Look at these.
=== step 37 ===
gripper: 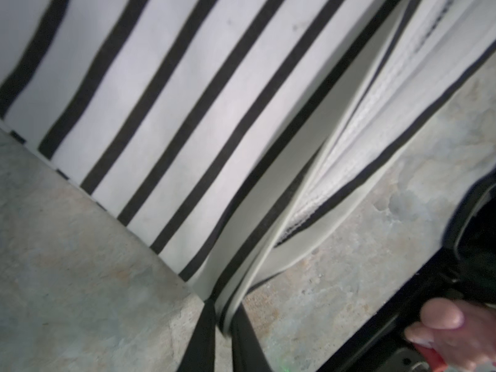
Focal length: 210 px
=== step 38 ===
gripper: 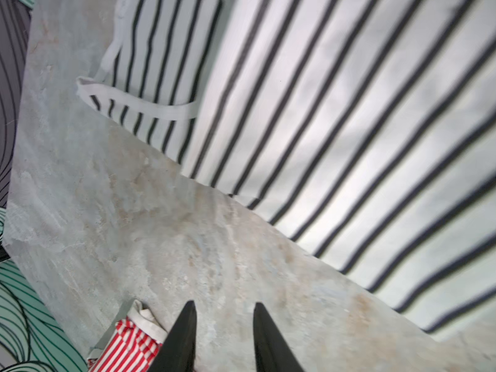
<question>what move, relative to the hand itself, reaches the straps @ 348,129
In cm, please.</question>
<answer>It needs 8 centimetres to the right, 6 centimetres up and 7 centimetres forward.</answer>
